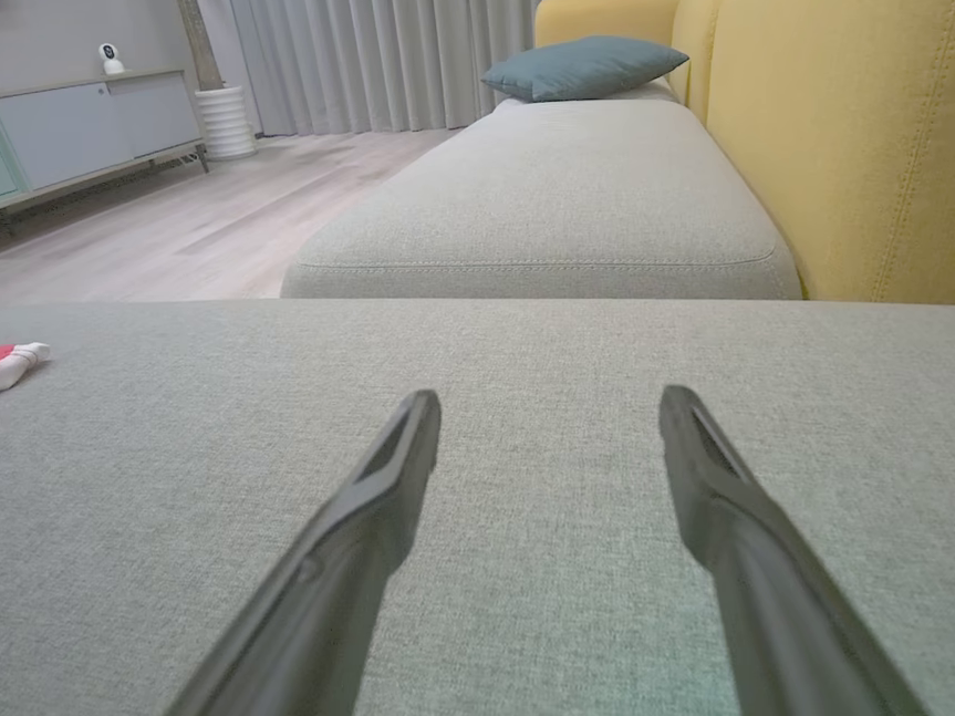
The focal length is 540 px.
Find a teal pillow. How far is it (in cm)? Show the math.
Position in the image: (592, 66)
Edge pixels: (495, 88), (674, 49)
Size in pixels = sqrt((674 - 495)^2 + (88 - 49)^2) = 183 px
True size: about 53.4 cm
Depth = focal length * true size / size in pixels = 540 * 53.4 / 183 = 157.6 cm
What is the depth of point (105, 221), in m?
2.076
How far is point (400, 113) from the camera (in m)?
3.596
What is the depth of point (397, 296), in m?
0.555
